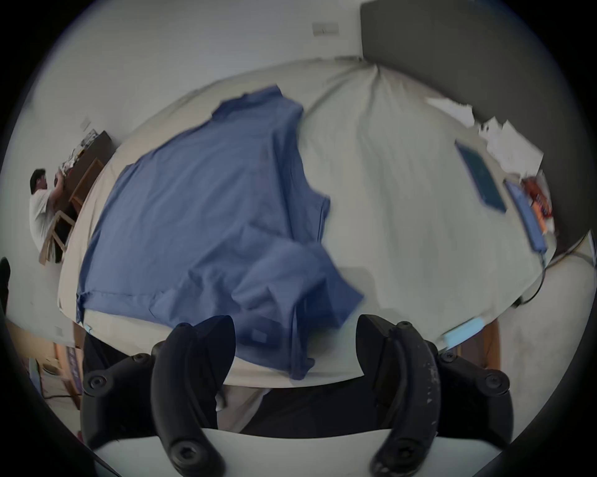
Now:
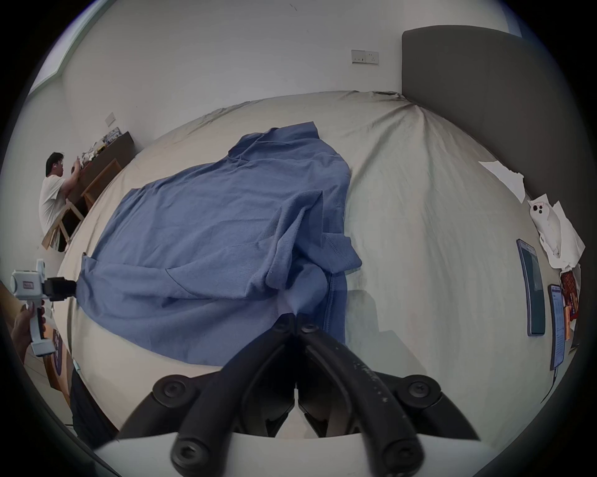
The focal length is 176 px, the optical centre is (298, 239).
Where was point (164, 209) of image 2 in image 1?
[163, 164]
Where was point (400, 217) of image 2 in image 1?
[339, 127]
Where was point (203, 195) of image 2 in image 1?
[195, 145]
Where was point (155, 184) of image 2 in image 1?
[150, 153]
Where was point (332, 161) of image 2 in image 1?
[290, 105]
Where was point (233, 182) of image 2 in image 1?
[217, 131]
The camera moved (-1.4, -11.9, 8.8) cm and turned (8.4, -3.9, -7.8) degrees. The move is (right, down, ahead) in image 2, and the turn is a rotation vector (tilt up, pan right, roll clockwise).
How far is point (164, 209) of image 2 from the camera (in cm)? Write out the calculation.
Same point in image 1: (163, 164)
Lens distortion: too large to triangulate
Depth by eye ≈ 29.4 cm
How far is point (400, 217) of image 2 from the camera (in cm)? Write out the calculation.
Same point in image 1: (339, 127)
Lens distortion: too large to triangulate
Depth by eye ≈ 20.1 cm
